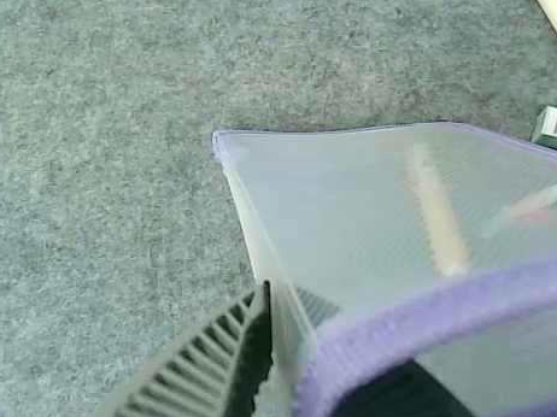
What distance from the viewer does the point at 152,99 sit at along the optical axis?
0.310m

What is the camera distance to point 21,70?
12.74 inches

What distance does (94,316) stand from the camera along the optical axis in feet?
0.943

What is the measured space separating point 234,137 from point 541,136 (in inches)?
6.19

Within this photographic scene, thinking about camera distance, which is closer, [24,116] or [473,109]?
[473,109]

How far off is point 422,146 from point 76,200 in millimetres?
185

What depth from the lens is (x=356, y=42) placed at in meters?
0.304

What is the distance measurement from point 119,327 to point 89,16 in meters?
0.179

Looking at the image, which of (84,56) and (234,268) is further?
(84,56)

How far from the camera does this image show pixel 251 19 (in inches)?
12.36

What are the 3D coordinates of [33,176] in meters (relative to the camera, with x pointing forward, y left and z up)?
(0.308, 0.133, 0.017)

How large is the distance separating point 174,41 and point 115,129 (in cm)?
6.0

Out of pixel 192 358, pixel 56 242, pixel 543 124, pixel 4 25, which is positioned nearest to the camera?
pixel 192 358

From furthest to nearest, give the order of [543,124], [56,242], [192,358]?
[56,242] > [543,124] > [192,358]

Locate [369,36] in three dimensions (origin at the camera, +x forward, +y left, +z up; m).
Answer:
(0.304, -0.051, 0.096)

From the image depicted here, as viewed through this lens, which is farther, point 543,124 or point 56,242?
point 56,242

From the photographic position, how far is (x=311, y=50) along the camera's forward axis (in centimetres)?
30.6

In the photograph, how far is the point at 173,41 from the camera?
1.037 ft

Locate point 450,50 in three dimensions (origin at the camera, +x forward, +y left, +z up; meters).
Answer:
(0.297, -0.095, 0.088)

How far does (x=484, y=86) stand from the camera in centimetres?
29.0

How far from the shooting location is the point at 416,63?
297mm

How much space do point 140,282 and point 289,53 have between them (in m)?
0.149

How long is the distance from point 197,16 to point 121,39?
4.5 centimetres
